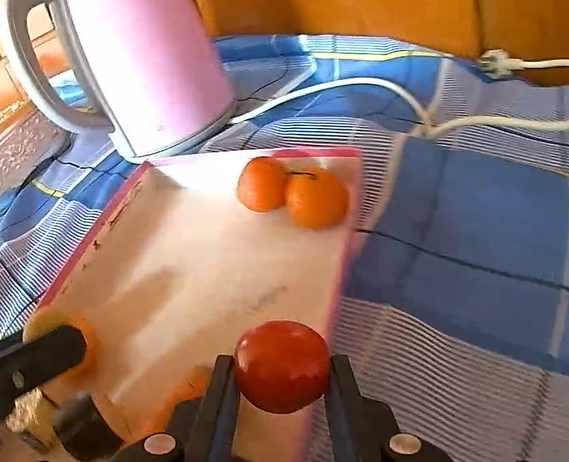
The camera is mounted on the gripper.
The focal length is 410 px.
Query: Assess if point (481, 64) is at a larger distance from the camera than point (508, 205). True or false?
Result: True
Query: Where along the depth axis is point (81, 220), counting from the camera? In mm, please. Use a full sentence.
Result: The camera is separated from point (81, 220) by 357 mm.
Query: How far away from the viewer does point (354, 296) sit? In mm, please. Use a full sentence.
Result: The estimated depth of point (354, 296) from the camera is 224 mm.
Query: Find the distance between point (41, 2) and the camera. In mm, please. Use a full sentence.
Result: The depth at point (41, 2) is 273 mm.
